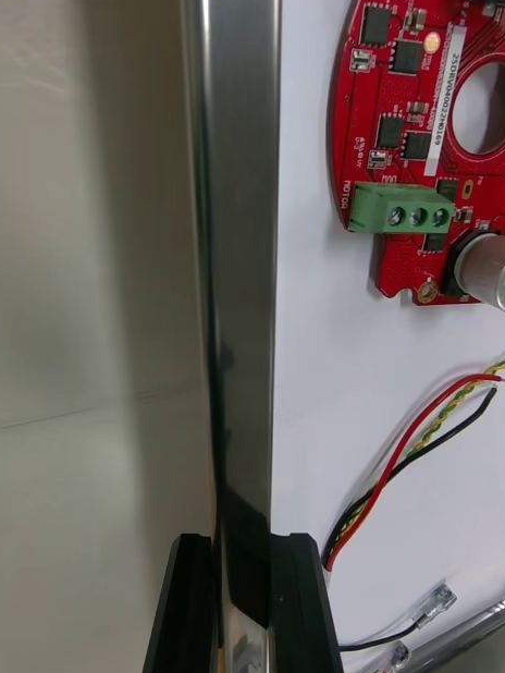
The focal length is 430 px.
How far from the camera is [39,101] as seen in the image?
92 millimetres

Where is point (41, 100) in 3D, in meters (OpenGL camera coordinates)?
(-0.046, 0.051, -0.092)

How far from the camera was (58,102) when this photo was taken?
0.094m

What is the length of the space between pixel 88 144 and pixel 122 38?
0.077 feet

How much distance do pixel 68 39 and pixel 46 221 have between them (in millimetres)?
39

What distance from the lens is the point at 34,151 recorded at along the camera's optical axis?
0.096m

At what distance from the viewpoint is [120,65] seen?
95mm

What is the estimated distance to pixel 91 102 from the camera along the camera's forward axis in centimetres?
9.6

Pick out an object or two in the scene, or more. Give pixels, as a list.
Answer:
- metal tray (239,208)

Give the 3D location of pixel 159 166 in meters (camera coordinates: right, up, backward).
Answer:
(-0.023, 0.043, -0.107)

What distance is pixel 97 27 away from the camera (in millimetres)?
91

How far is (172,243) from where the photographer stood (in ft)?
0.384

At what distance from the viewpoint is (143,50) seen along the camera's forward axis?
3.77 inches
